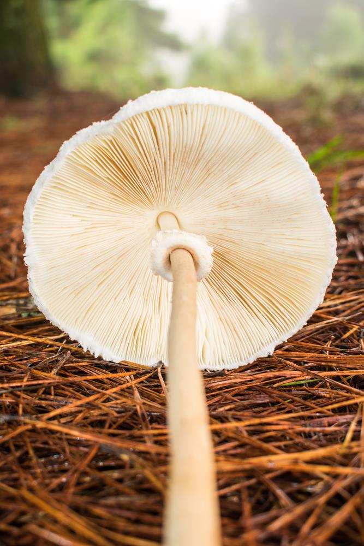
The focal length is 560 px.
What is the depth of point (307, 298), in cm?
21.6
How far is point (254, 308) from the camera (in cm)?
22.2
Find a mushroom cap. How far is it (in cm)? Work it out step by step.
Pixel: (207, 201)
Endpoints: (25, 234), (331, 223)
Size in the image = √((331 - 25)² + (234 - 223)²) = 306 px
Physical size ≈ 11.5 cm
Distance = focal length × physical size / size in the image = 560 × 11.5 / 306 = 21.0 cm
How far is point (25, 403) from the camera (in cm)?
19.2
